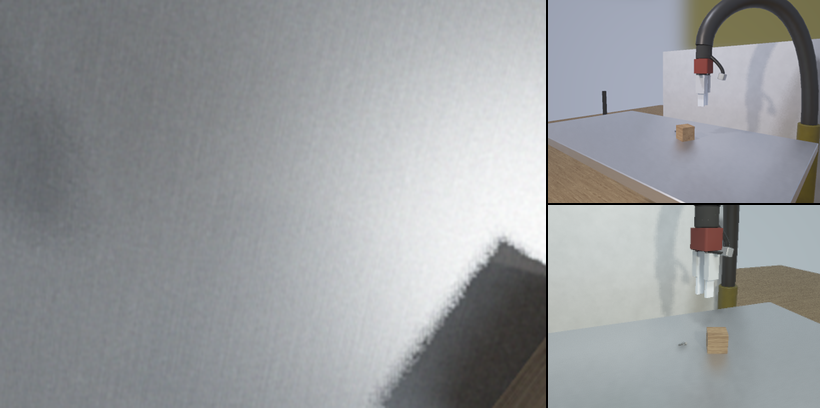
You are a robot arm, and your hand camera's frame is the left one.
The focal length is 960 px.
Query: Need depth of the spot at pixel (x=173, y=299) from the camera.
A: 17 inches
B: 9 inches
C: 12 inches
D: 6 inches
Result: B
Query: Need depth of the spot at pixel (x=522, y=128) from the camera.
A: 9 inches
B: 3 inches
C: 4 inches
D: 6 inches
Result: A
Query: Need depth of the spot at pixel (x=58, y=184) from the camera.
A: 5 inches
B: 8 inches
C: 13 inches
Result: B
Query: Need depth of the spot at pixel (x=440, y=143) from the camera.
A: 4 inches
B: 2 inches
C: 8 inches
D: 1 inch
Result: C
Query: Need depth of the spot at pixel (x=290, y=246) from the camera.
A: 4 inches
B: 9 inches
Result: B
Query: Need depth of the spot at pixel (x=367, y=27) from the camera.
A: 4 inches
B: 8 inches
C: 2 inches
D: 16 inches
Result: B
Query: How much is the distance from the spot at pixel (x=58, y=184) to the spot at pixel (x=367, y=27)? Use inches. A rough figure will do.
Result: 3 inches
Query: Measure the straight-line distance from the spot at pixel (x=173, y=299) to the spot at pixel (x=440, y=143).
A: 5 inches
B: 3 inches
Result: B
